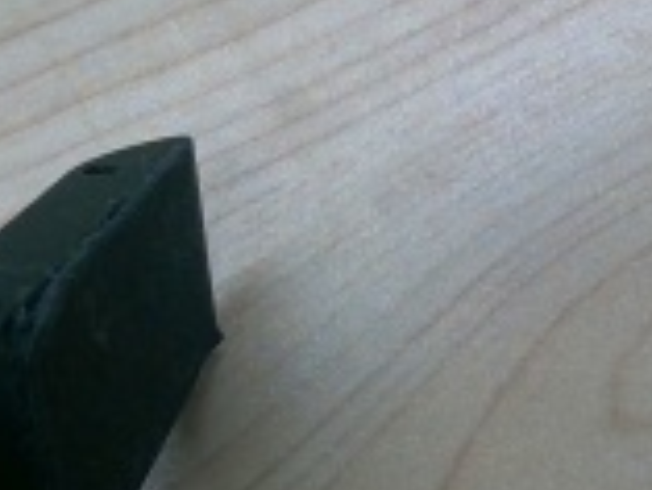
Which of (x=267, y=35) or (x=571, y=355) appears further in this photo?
(x=267, y=35)

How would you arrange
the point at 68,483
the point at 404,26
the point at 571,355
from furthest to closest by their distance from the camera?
the point at 404,26, the point at 571,355, the point at 68,483

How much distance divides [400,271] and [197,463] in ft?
0.099

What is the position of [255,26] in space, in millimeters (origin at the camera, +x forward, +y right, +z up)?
(122, -9, 29)

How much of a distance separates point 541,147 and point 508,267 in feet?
0.054

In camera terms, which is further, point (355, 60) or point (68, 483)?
point (355, 60)

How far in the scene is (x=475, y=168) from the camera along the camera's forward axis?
0.109m

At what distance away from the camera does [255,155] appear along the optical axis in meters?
0.115

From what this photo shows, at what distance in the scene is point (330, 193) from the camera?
11.1 cm

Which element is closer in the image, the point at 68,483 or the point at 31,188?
the point at 68,483

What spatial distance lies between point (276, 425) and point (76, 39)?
0.194 ft

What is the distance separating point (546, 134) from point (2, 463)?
70 mm

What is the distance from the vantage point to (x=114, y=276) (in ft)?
0.262

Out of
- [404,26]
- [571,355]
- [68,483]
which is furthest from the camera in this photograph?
[404,26]

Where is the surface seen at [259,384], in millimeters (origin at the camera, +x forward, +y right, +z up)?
(103, -7, -15)

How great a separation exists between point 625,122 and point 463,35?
2.4cm

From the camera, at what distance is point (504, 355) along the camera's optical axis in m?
0.100

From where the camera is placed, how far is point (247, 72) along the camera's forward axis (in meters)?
0.120

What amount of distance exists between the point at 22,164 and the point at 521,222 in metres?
0.062

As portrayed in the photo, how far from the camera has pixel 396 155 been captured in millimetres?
112

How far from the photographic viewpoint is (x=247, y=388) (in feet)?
0.338

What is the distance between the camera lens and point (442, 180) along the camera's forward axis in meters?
0.109

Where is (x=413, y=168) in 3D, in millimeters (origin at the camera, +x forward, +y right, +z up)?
(111, 11, 9)
